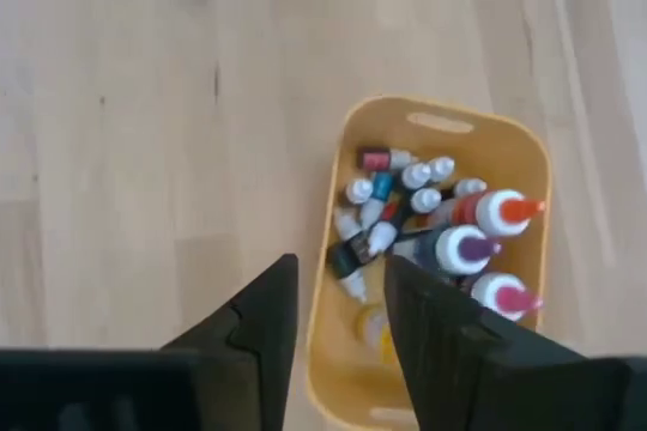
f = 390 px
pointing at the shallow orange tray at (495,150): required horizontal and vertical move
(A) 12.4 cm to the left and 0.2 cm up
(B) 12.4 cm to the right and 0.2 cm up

(B)

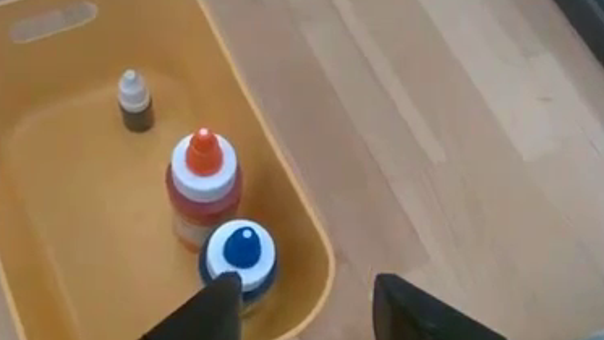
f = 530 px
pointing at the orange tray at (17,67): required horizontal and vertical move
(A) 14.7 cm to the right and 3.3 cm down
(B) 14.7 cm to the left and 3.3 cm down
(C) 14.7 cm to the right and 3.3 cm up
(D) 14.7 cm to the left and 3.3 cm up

(D)

